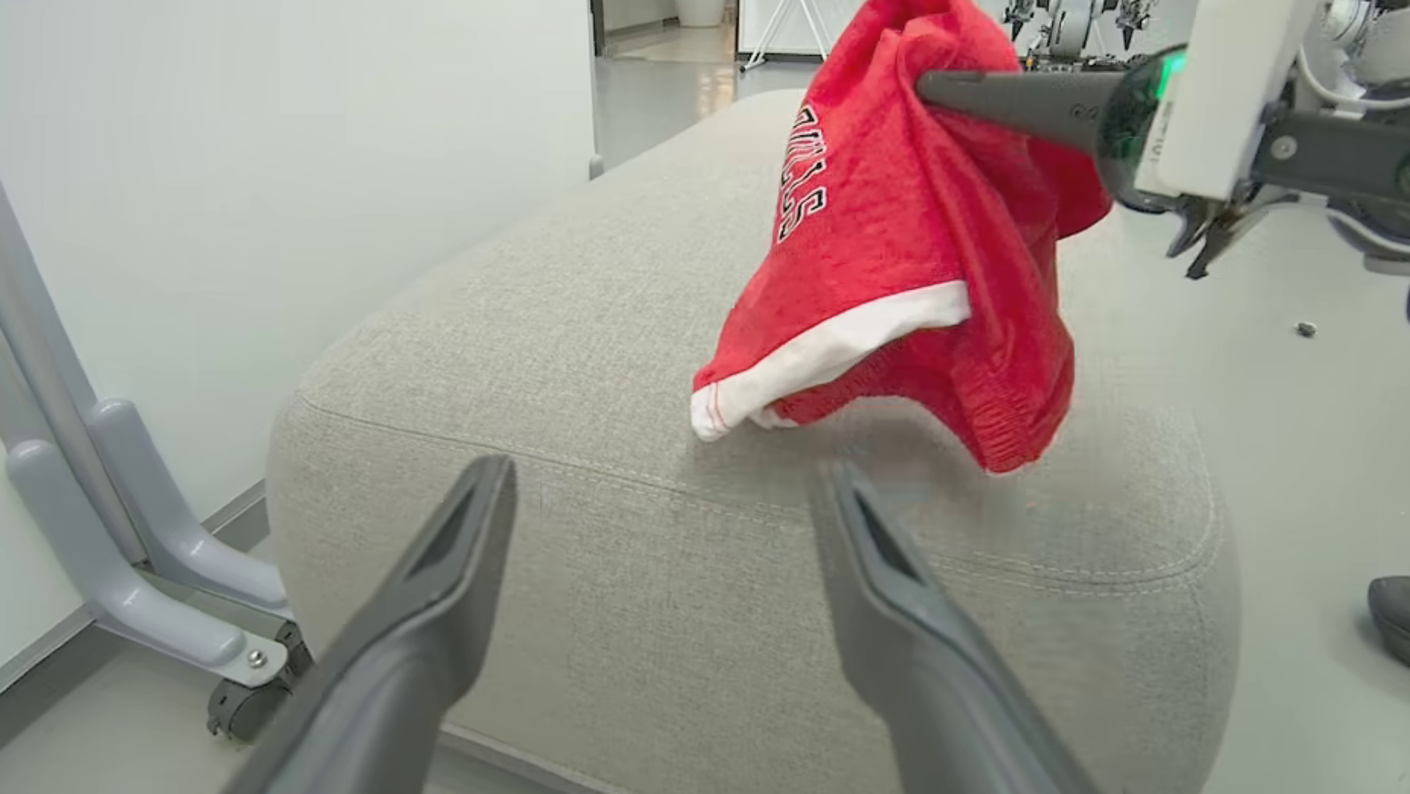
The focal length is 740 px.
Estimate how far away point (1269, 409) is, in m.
1.02
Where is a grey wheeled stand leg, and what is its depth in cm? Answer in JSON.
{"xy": [79, 532], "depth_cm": 64.4}
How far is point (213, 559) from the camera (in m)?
0.72
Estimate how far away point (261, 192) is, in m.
0.75
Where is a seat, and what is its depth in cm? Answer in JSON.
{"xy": [651, 604], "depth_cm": 37.9}
